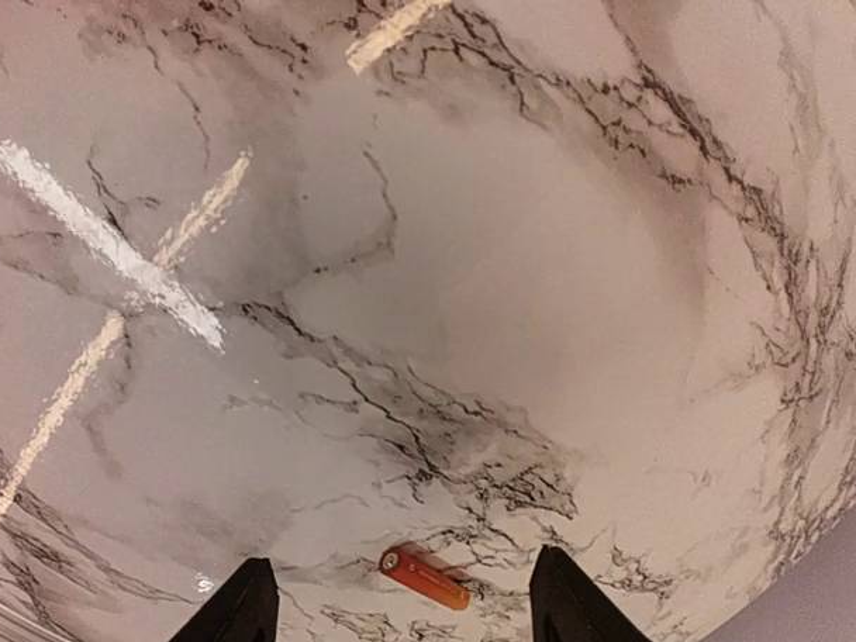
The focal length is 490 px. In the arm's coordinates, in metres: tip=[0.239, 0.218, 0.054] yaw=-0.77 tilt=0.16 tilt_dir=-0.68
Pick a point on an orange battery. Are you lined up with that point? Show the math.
Orange battery: pixel (400, 566)
Where the gripper would land: (377, 453)
Gap right in the picture ≈ 0.005 m
Gap up in the picture ≈ -0.044 m
Picture right, in the arm's axes = (cos(yaw), sin(yaw)) = (cos(-0.77), sin(-0.77)) = (0.718, -0.696)
Picture up, in the arm's axes = (-sin(yaw), cos(yaw)) = (0.696, 0.718)
Move = gap right × picture right + gap up × picture up = 0.005 × (0.718, -0.696) + (-0.044) × (0.696, 0.718) = (-0.027, -0.035) m
Goal = tip + move = (0.239, 0.218) + (-0.027, -0.035) = (0.212, 0.183) m
Distance to move = √((-0.027)² + (-0.035)²) = 0.044 m
Lined up (within 0.02 m)? 0.044 ≥ 0.02, so no
